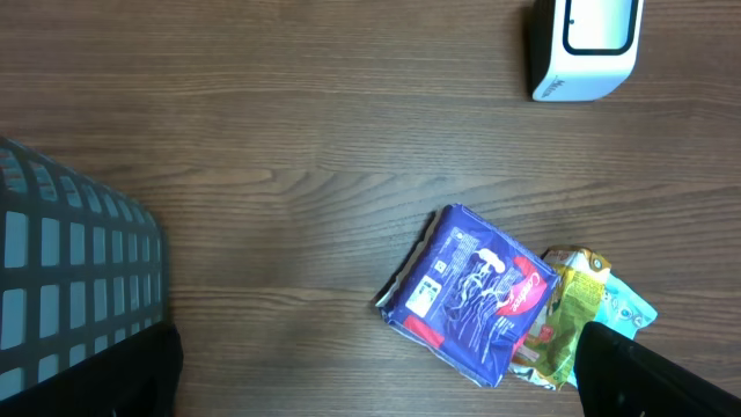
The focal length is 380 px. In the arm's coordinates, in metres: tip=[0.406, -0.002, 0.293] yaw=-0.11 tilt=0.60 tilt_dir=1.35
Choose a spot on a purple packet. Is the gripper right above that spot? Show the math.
Purple packet: pixel (464, 299)
Going straight down, the gripper lands at: (350, 282)
Error right in the image ≈ 0.103 m
Error up in the image ≈ -0.012 m
Image right, in the arm's axes = (cos(yaw), sin(yaw)) = (cos(-0.11), sin(-0.11)) = (0.994, -0.110)
Image up, in the arm's axes = (-sin(yaw), cos(yaw)) = (0.110, 0.994)
Move = error right × image right + error up × image up = 0.103 × (0.994, -0.110) + (-0.012) × (0.110, 0.994) = (0.101, -0.023) m
Goal = tip + move = (0.406, -0.002) + (0.101, -0.023) = (0.507, -0.025) m
Length of the move = √(0.101² + (-0.023)²) = 0.104 m
Lined up (within 0.02 m)? 0.104 ≥ 0.02, so no
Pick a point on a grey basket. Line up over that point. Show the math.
Grey basket: pixel (83, 277)
Going straight down, the gripper lands at: (350, 282)
Error right in the image ≈ -0.165 m
Error up in the image ≈ 0.009 m
Image right, in the arm's axes = (cos(yaw), sin(yaw)) = (cos(-0.11), sin(-0.11)) = (0.994, -0.110)
Image up, in the arm's axes = (-sin(yaw), cos(yaw)) = (0.110, 0.994)
Move = error right × image right + error up × image up = -0.165 × (0.994, -0.110) + 0.009 × (0.110, 0.994) = (-0.163, 0.027) m
Goal = tip + move = (0.406, -0.002) + (-0.163, 0.027) = (0.243, 0.025) m
Length of the move = √((-0.163)² + 0.027²) = 0.165 m
Lined up to begin with (within 0.02 m)? 0.165 ≥ 0.02, so no
